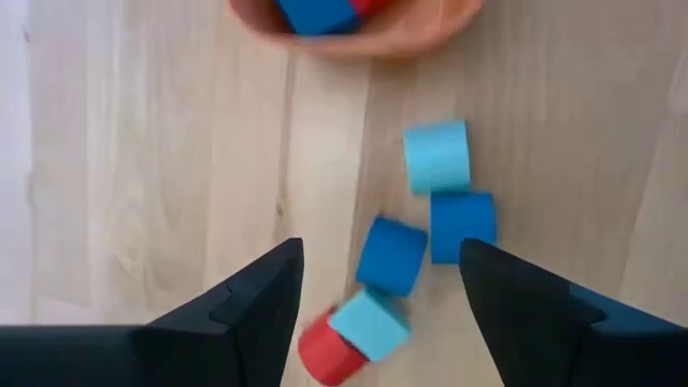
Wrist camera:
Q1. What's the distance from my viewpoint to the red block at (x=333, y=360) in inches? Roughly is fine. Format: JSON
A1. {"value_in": 8}

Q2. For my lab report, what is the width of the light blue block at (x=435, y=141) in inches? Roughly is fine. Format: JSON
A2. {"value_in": 1}

